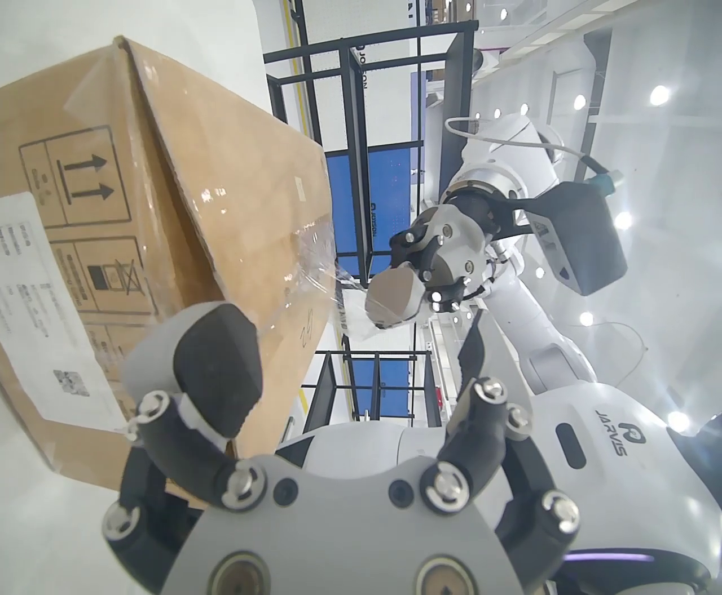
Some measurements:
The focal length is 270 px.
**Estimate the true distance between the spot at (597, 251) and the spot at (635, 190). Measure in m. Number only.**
5.274

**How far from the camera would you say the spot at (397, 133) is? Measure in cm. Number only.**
259.2

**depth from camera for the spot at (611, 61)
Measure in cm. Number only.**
320.5

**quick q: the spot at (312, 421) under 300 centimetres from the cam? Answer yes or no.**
Yes.

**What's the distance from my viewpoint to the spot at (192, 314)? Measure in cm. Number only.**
8.4

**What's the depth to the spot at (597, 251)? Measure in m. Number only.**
0.152

